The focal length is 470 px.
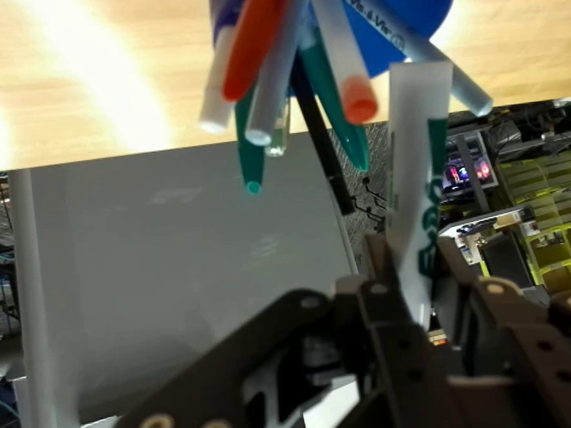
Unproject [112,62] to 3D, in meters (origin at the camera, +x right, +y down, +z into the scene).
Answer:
(-0.106, -0.094, 0.304)

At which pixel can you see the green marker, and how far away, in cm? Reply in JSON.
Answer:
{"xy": [417, 165], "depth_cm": 14.0}

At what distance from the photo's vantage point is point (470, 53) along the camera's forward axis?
1.267 ft

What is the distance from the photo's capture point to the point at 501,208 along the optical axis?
3488 mm

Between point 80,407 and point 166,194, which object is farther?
point 166,194

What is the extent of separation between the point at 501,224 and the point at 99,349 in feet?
10.054

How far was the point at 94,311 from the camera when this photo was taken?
3.507 feet

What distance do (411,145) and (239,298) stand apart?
1.273 metres

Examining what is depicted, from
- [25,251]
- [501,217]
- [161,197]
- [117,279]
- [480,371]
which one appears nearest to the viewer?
[480,371]

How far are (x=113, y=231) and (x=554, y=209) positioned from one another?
3.333 m

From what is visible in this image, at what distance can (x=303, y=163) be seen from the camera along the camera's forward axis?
1801 millimetres

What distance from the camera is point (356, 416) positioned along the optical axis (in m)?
0.085

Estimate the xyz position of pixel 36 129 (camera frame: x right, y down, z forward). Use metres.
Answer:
(-0.181, -0.062, 0.363)

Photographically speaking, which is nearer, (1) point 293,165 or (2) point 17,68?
(2) point 17,68

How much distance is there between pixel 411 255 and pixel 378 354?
0.063 metres

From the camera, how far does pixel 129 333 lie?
1119 mm

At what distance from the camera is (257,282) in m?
1.440

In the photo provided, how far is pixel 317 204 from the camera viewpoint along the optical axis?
1.803 metres
